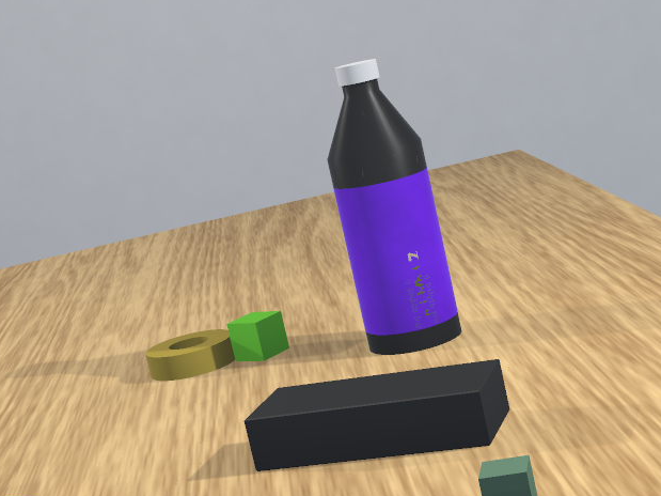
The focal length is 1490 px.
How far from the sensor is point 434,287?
1.060 m

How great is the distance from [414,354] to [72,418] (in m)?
0.257

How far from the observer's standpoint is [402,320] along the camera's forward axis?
1058mm

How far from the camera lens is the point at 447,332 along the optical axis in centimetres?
106.9

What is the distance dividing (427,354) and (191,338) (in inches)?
8.80

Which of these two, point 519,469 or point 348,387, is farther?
point 348,387

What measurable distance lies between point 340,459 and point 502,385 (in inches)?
4.12

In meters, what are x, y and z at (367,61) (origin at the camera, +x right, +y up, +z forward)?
(0.026, 0.132, 1.051)

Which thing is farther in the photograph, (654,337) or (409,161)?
(409,161)

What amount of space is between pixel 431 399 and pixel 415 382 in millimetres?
36

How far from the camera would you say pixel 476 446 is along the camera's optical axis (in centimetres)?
82.7

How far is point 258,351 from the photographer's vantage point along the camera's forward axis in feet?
3.726

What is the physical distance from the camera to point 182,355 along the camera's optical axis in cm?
113.2

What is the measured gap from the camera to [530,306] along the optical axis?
1.118 meters

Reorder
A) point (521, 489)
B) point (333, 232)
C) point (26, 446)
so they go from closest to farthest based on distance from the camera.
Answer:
point (521, 489), point (26, 446), point (333, 232)

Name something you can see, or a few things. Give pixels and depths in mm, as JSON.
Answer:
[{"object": "block", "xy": [508, 490], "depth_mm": 707}, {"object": "bottle", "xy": [389, 220], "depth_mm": 1045}, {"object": "cube", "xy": [257, 336], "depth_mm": 1132}, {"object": "box", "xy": [379, 416], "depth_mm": 840}]

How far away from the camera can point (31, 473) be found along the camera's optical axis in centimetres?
97.5

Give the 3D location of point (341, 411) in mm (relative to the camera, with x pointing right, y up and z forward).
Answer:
(6, -92, 846)
